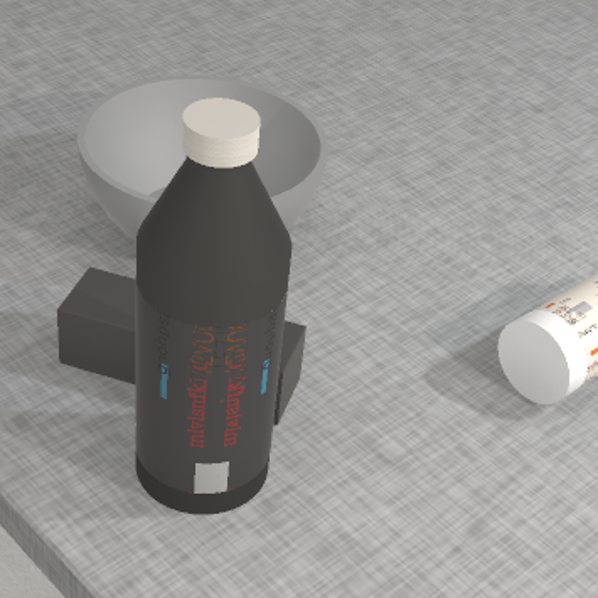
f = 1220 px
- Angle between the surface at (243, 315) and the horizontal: 90 degrees
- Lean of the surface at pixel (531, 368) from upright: 0 degrees
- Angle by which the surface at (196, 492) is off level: 89 degrees
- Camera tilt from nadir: 51 degrees
